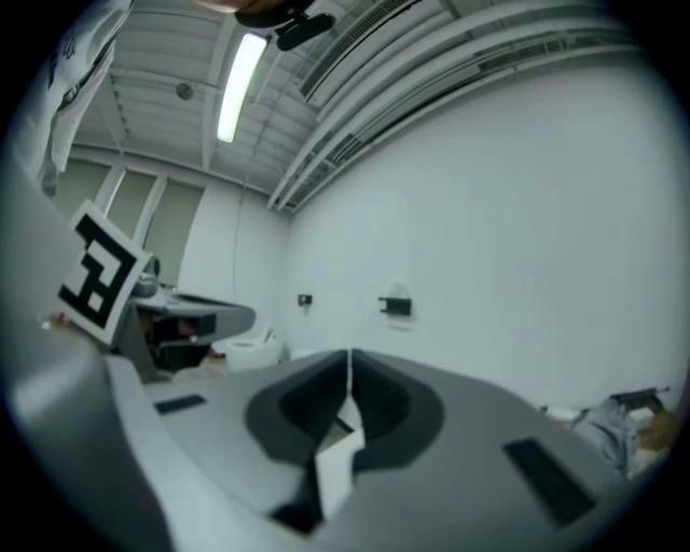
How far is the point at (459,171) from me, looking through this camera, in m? The camera is 0.749 m from the point at (459,171).
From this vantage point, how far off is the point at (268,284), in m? It's about 2.527 m away.
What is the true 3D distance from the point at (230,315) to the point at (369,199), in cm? Estimated: 138.6 cm.
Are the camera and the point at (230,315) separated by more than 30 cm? No.
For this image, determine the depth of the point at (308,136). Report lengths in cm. Roughly 163.8 cm.
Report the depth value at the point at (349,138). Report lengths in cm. The camera is 141.7 cm from the point at (349,138).
